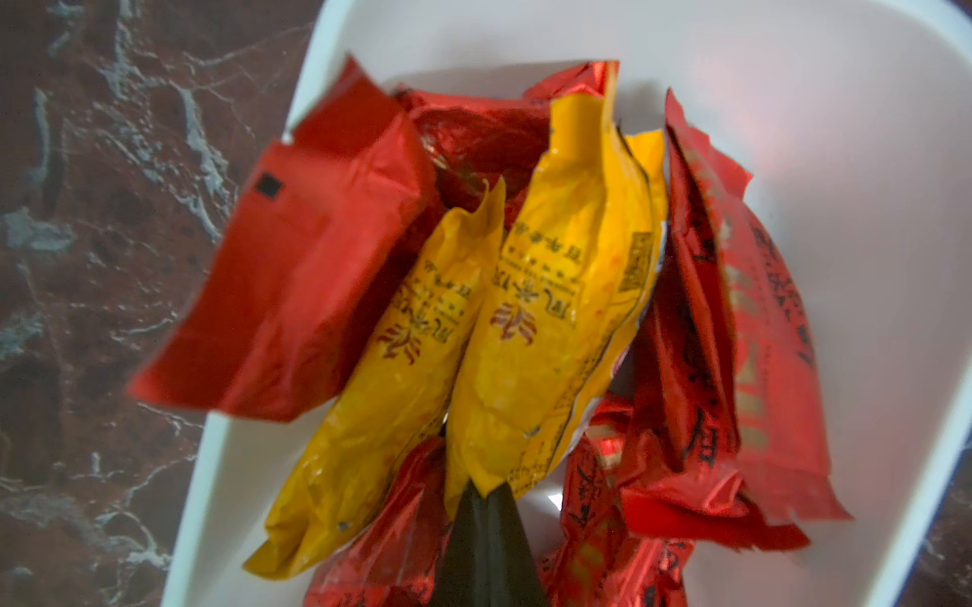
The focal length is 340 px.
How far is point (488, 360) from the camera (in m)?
0.07
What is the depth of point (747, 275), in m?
0.08
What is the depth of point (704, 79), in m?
0.10
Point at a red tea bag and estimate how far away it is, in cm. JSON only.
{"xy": [339, 207], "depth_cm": 6.0}
